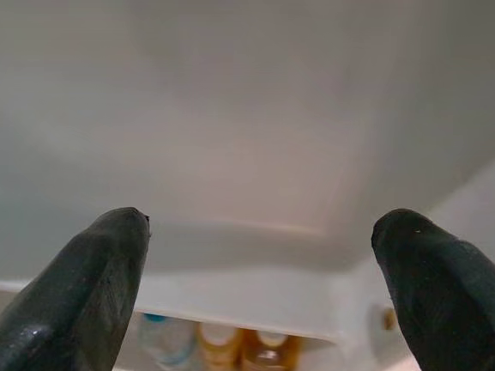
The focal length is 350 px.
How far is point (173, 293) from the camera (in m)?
0.221
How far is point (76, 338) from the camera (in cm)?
5.9
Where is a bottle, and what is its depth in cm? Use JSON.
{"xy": [220, 341], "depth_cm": 37.1}
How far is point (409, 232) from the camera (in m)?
0.084
